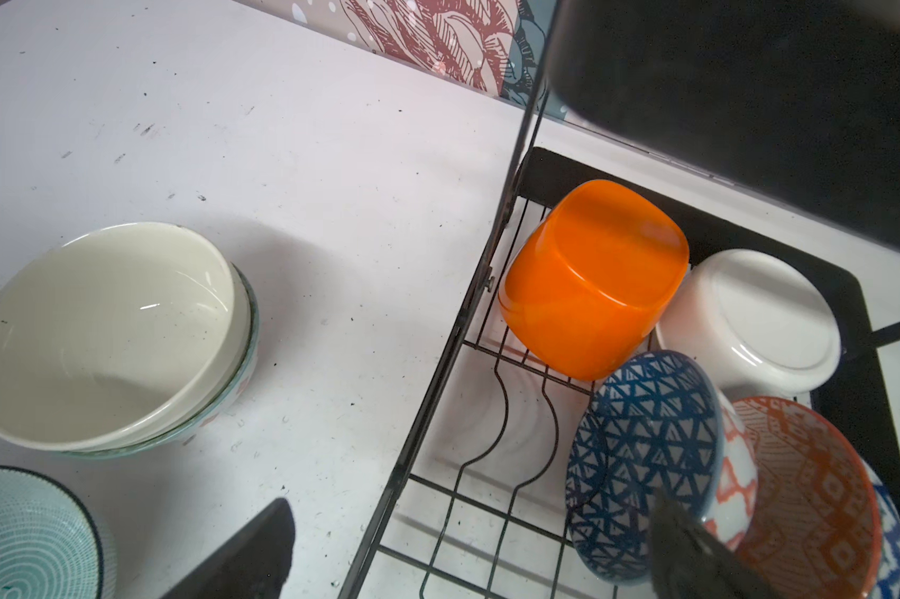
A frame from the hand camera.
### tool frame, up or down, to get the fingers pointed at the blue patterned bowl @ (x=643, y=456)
Down

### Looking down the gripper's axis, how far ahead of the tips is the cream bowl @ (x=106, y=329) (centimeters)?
12.8cm

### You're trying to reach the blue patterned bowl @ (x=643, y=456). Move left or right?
Right

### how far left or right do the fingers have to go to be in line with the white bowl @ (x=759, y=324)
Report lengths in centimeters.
19.2cm to the right

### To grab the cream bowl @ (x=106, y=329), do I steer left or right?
Left

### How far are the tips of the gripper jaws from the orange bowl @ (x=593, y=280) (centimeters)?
14.3cm

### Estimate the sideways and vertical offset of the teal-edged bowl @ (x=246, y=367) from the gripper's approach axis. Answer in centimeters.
12.5cm to the left and 2.8cm down

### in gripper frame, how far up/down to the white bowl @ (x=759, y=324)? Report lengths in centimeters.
2.6cm down

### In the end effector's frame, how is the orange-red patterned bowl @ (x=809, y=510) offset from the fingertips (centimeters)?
19.6cm to the right, 10.2cm down and 7.2cm forward

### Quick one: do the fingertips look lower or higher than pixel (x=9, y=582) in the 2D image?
Higher

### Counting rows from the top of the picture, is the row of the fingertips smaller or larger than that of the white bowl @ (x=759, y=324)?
Larger

